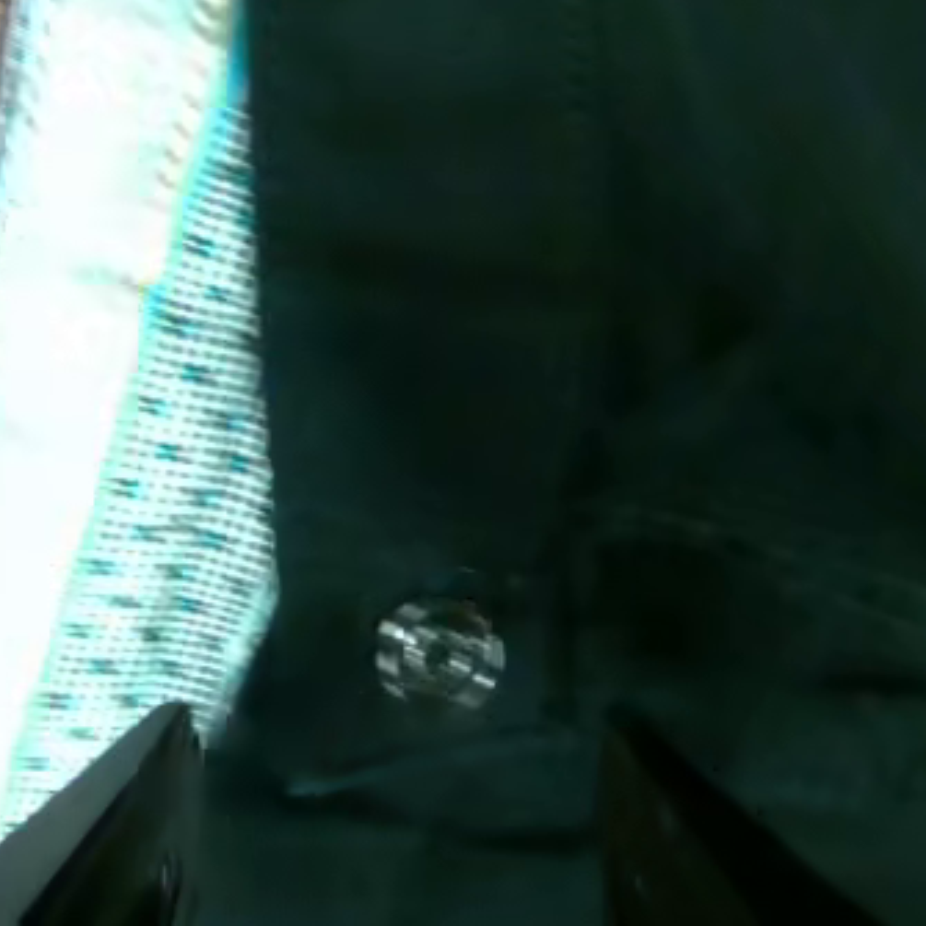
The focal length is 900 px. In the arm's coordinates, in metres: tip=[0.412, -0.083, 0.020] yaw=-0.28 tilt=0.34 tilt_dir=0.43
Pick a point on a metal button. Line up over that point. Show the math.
Metal button: at (443, 659)
Where the gripper would land: (344, 630)
Error right in the image ≈ 0.013 m
Error up in the image ≈ -0.006 m
Image right, in the arm's axes = (cos(yaw), sin(yaw)) = (cos(-0.28), sin(-0.28)) = (0.961, -0.276)
Image up, in the arm's axes = (-sin(yaw), cos(yaw)) = (0.276, 0.961)
Move = error right · image right + error up · image up = 0.013 · (0.961, -0.276) + (-0.006) · (0.276, 0.961) = (0.011, -0.009) m
Target = tip + move = (0.412, -0.083) + (0.011, -0.009) = (0.423, -0.092) m
Distance to move = √(0.011² + (-0.009)²) = 0.014 m
Already lined up (within 0.02 m)? 0.014 < 0.02, so yes
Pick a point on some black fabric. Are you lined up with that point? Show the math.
Black fabric: at (775, 219)
Where the gripper would land: (344, 630)
Error right in the image ≈ 0.061 m
Error up in the image ≈ 0.054 m
Image right, in the arm's axes = (cos(yaw), sin(yaw)) = (cos(-0.28), sin(-0.28)) = (0.961, -0.276)
Image up, in the arm's axes = (-sin(yaw), cos(yaw)) = (0.276, 0.961)
Move = error right · image right + error up · image up = 0.061 · (0.961, -0.276) + 0.054 · (0.276, 0.961) = (0.074, 0.035) m
Target = tip + move = (0.412, -0.083) + (0.074, 0.035) = (0.486, -0.048) m
Distance to move = √(0.074² + 0.035²) = 0.082 m
Lined up (within 0.02 m)? 0.082 ≥ 0.02, so no
